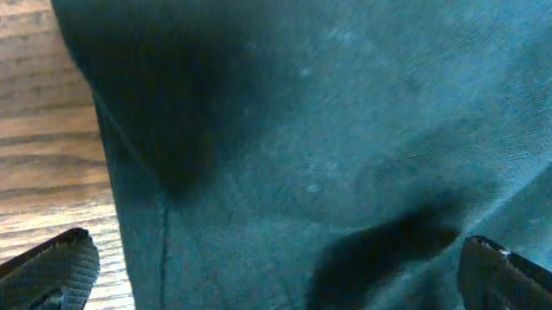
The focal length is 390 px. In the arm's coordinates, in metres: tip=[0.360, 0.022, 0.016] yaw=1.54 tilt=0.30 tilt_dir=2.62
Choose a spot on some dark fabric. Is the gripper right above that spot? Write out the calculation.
Dark fabric: pixel (370, 76)
Where the gripper would land: (263, 209)
Gap right in the image ≈ 0.032 m
Gap up in the image ≈ 0.040 m
Image right, in the arm's axes = (cos(yaw), sin(yaw)) = (cos(1.54), sin(1.54)) = (0.031, 1.000)
Image up, in the arm's axes = (-sin(yaw), cos(yaw)) = (-1.000, 0.031)
Move = gap right × image right + gap up × image up = 0.032 × (0.031, 1.000) + 0.040 × (-1.000, 0.031) = (-0.039, 0.033) m
New position = tip + move = (0.360, 0.022) + (-0.039, 0.033) = (0.321, 0.055) m
Distance to move = √((-0.039)² + 0.033²) = 0.051 m
Lined up (within 0.02 m)? 0.051 ≥ 0.02, so no
